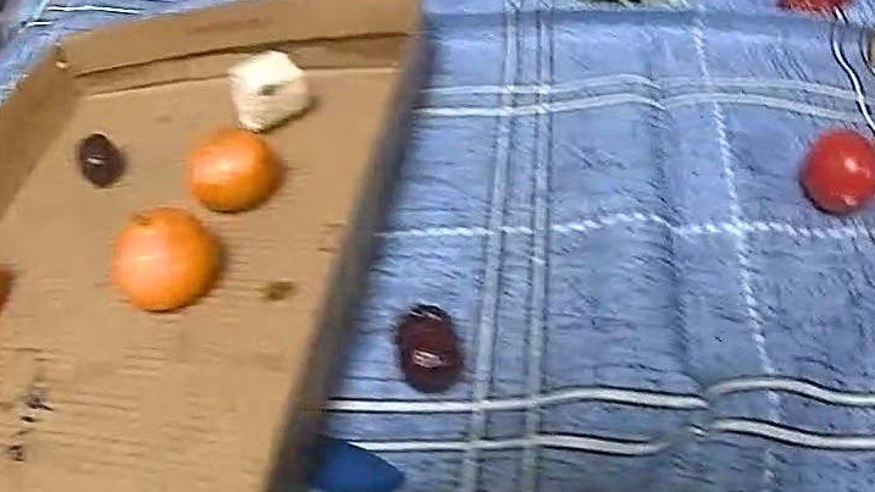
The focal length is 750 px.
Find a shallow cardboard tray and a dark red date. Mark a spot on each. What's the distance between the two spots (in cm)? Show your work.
Shallow cardboard tray: at (348, 248), depth ≈ 21.3 cm
Dark red date: at (427, 348), depth ≈ 21.1 cm
Offset in the image plane ≈ 3.8 cm
Depth offset = 21.3 - 21.1 = 0.2 cm
Distance = √(offset in the image plane² + depth offset²) = √(3.8² + 0.2²) = 3.8 cm
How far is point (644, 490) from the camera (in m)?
0.193
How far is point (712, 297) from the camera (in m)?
0.233
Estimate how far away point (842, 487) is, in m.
0.191
